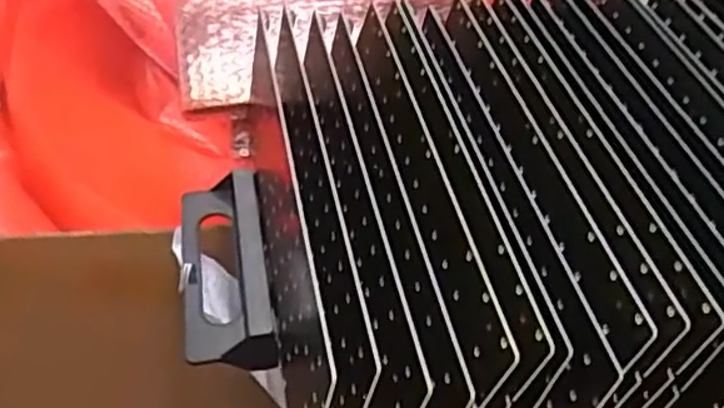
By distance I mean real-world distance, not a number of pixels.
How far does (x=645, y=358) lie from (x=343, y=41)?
25.9cm

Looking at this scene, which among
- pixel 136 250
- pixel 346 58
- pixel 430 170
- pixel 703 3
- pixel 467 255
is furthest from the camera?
pixel 136 250

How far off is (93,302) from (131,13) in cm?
49.5

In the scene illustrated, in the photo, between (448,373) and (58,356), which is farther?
(58,356)

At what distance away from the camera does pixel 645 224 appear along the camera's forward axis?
0.352m

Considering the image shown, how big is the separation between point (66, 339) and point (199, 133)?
0.325 meters

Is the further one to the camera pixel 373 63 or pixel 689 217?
pixel 373 63

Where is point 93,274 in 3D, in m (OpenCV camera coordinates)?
(-0.265, 0.070, 0.725)

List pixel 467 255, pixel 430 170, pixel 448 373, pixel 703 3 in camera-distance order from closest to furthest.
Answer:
pixel 448 373 → pixel 467 255 → pixel 430 170 → pixel 703 3

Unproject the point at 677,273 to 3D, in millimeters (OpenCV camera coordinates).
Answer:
(140, 31, 330)

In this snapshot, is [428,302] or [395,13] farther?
[395,13]

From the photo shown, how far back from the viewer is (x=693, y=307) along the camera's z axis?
322mm

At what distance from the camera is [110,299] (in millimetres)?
735

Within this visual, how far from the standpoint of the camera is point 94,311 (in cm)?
74.3

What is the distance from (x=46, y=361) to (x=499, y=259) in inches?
23.37

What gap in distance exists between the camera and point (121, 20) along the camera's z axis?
1.060 m

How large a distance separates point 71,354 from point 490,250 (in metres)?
0.570

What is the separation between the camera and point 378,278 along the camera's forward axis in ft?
1.098

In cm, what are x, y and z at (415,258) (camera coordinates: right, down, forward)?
(2.5, 2.5, 34.2)

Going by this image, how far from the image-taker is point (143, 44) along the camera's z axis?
107.6cm

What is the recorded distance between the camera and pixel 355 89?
43.2 cm

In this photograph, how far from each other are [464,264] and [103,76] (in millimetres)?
870

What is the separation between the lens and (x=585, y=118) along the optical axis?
40.5 cm
